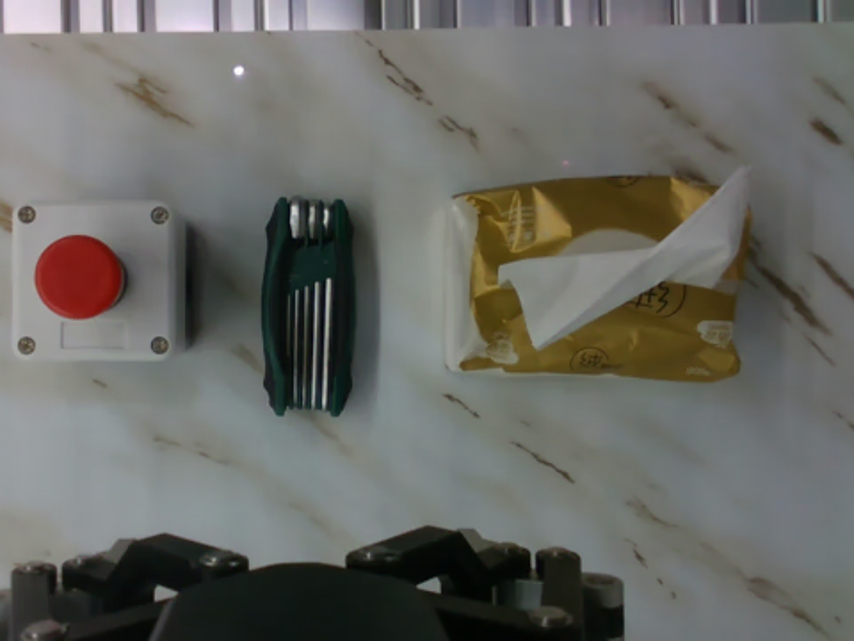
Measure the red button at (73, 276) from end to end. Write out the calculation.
Real size ≈ 3.4 cm
Opposite edges: (36, 276), (123, 276)
Size in pixels = 123 − 36 = 87 px
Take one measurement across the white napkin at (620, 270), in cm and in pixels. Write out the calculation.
Real size ≈ 9.7 cm
Opposite edges: (524, 310), (745, 219)
Size in pixels = √((745 − 524)² + (310 − 219)²) = 239 px
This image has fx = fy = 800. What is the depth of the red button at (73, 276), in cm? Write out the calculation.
Depth = focal length × real size / size in pixels = 800 × 3.4 / 87 = 31.3 cm
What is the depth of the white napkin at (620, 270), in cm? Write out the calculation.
Depth = focal length × real size / size in pixels = 800 × 9.7 / 239 = 32.5 cm
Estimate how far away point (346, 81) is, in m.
0.420
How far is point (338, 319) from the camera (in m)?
0.403
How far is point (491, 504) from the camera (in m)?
0.422
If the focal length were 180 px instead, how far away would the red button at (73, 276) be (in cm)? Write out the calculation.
Depth = focal length × real size / size in pixels = 180 × 3.4 / 87 = 7.0 cm
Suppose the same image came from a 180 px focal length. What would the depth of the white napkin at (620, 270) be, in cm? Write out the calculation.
Depth = focal length × real size / size in pixels = 180 × 9.7 / 239 = 7.3 cm
